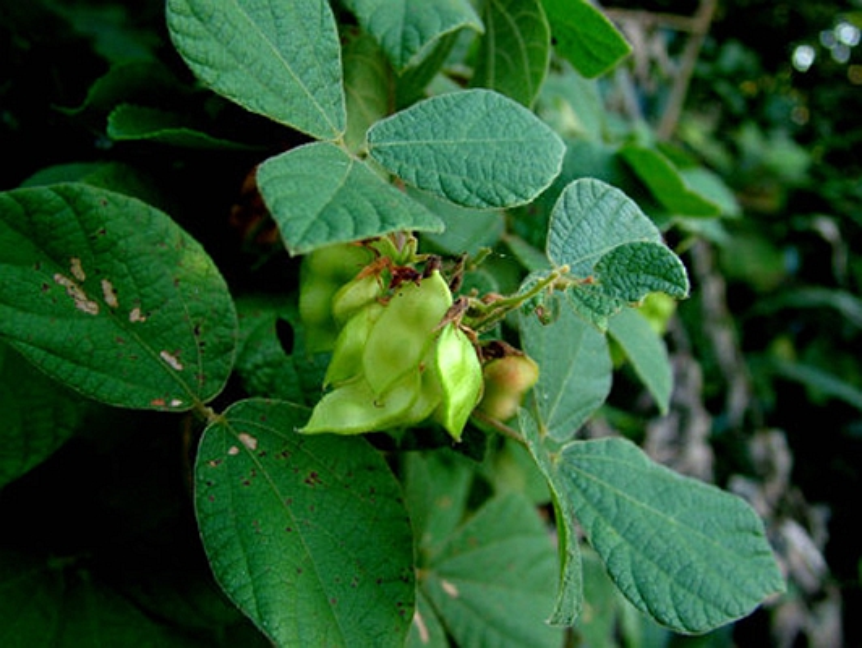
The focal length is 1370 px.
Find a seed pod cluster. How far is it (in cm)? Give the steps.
Pixel: (394, 355)
Edge pixels: (371, 263), (412, 425)
Apparent span = sqrt((412 - 371)^2 + (425 - 263)^2) = 167 px
True span ≈ 2.1 cm
Distance from the camera = focal length * true span / apparent span = 1370 * 2.1 / 167 = 17.2 cm
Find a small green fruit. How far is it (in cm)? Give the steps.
Pixel: (456, 379)
Edge pixels: (456, 324), (457, 439)
Apparent span = sqrt((457 - 456)^2 + (439 - 324)^2) = 115 px
True span ≈ 1.4 cm
Distance from the camera = focal length * true span / apparent span = 1370 * 1.4 / 115 = 16.7 cm
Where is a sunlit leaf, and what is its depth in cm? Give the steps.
Pixel: (469, 149)
Edge pixels: (368, 136), (561, 161)
Apparent span = sqrt((561 - 368)^2 + (161 - 136)^2) = 195 px
True span ≈ 2.4 cm
Distance from the camera = focal length * true span / apparent span = 1370 * 2.4 / 195 = 16.9 cm
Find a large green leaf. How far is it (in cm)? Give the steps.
Pixel: (666, 533)
Edge pixels: (533, 439), (757, 605)
Apparent span = sqrt((757 - 533)^2 + (605 - 439)^2) = 279 px
True span ≈ 3.9 cm
Distance from the camera = focal length * true span / apparent span = 1370 * 3.9 / 279 = 19.2 cm
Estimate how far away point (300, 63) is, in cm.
17.3
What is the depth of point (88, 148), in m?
0.243
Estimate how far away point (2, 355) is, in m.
0.199
